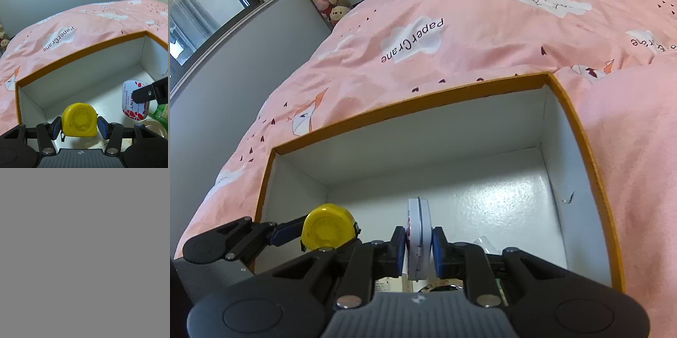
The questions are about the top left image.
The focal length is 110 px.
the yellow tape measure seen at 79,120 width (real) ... 5 cm
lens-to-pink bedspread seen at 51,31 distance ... 44 cm
